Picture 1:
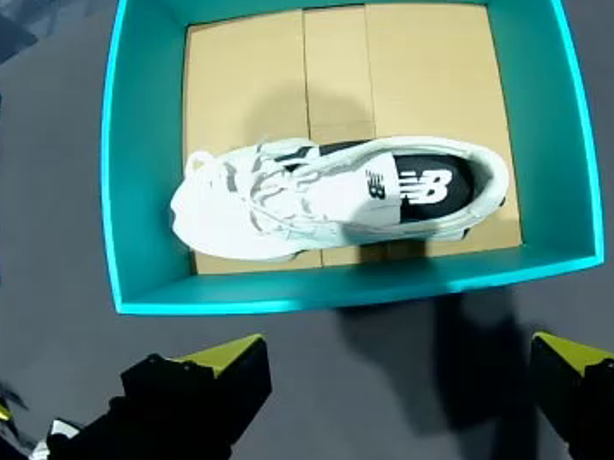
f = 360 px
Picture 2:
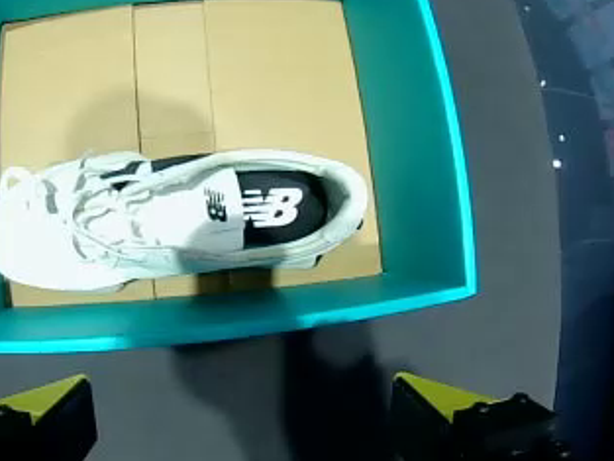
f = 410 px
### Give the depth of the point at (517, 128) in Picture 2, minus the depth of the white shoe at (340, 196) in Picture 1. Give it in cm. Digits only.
19.0

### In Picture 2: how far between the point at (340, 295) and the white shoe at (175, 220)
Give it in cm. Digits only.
12.2

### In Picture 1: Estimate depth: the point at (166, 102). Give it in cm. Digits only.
34.7

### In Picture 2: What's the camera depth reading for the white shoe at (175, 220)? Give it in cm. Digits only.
25.6

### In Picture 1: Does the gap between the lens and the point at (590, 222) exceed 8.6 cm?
yes

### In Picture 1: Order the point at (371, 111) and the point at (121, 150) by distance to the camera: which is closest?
point at (121, 150)

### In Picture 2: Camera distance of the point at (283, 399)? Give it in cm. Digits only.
37.1

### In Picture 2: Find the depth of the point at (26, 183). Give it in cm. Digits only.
25.1

